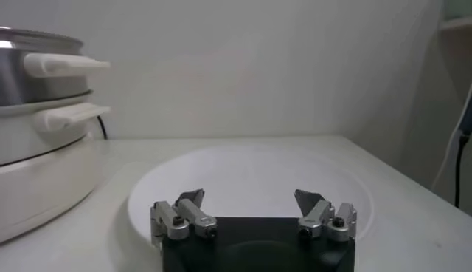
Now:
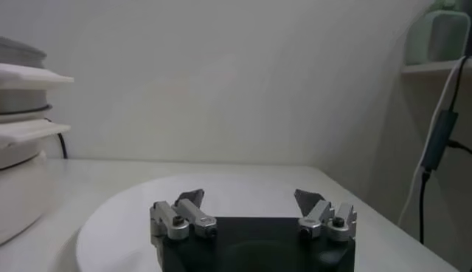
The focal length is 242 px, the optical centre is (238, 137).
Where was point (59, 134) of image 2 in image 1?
[98, 118]
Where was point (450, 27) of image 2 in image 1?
out of view
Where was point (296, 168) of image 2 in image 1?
[322, 138]
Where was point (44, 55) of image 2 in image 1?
[82, 43]
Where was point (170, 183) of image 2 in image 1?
[202, 156]
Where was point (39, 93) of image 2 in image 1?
[81, 79]
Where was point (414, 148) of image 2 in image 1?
[452, 110]
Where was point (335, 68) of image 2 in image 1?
[362, 30]
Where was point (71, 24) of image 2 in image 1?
[96, 10]
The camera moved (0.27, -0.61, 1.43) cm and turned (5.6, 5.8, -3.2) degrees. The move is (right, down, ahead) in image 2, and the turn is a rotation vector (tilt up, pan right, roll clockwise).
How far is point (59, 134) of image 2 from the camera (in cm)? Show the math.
Match in image 1: (98, 118)
Lens distortion: small
With the camera's turn undone = (98, 118) rotated by (-5.6, -5.8, 3.2) degrees = (65, 132)
Shift in x = 65 - 59 = 6 px, too small to triangulate
Estimated depth ≈ 56.1 cm
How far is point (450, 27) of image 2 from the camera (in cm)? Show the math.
Match in image 1: out of view, so can't triangulate
Estimated depth ≈ 55.9 cm
